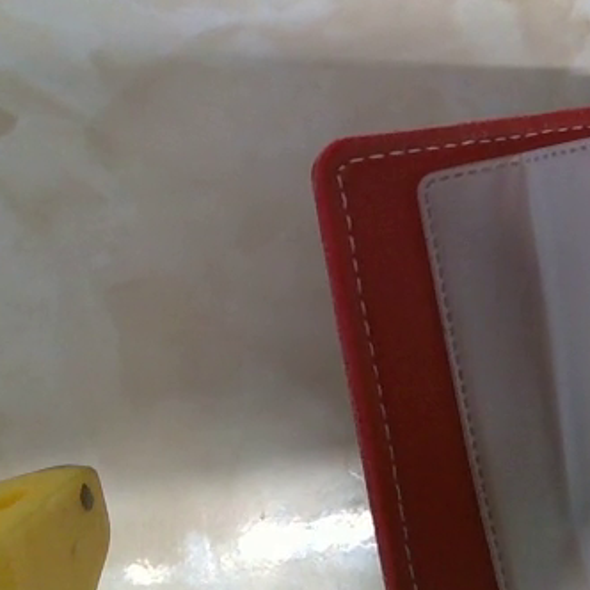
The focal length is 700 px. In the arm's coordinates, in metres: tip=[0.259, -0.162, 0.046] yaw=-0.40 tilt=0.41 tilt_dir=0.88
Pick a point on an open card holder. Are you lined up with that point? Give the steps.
Open card holder: at (372, 352)
Going straight down, the gripper lands at: (360, 439)
Error right in the picture ≈ 0.002 m
Error up in the picture ≈ 0.015 m
Picture right, in the arm's axes = (cos(yaw), sin(yaw)) = (cos(-0.40), sin(-0.40)) = (0.921, -0.389)
Picture up, in the arm's axes = (-sin(yaw), cos(yaw)) = (0.389, 0.921)
Move = error right × picture right + error up × picture up = 0.002 × (0.921, -0.389) + 0.015 × (0.389, 0.921) = (0.008, 0.013) m
Goal = tip + move = (0.259, -0.162) + (0.008, 0.013) = (0.267, -0.149) m
Length of the move = √(0.008² + 0.013²) = 0.015 m
Lined up (within 0.02 m)? 0.015 < 0.02, so yes
